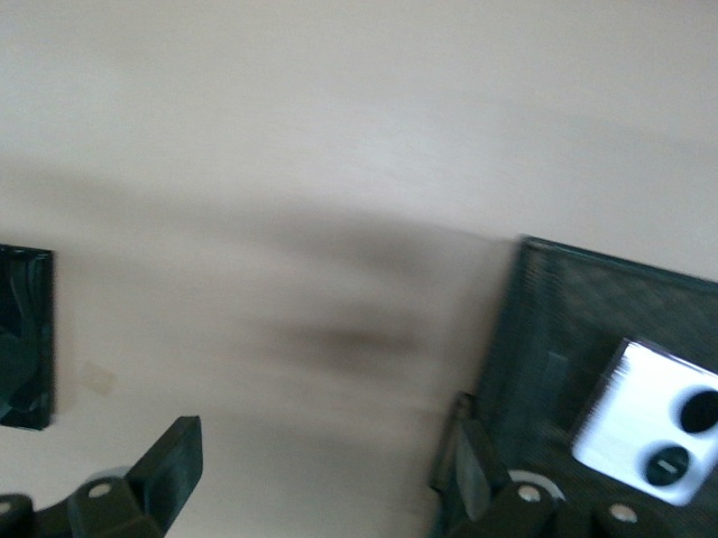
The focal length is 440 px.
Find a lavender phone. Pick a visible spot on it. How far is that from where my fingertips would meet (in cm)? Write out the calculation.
Where the fingertips would meet: at (333, 428), depth ≈ 16.4 cm
Lavender phone: at (649, 432), depth ≈ 26.2 cm
Ahead = object depth − fingertip depth = 26.2 − 16.4 = 9.8 cm
Right of the fingertips ≈ 18.6 cm
Down from the fingertips ≈ 3.9 cm
Straight-line distance = √(ahead² + right² + down²) = √(9.8² + 18.6² + 3.9²) = 21.4 cm
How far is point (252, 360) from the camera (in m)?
0.361
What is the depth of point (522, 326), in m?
0.274
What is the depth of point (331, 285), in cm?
34.6
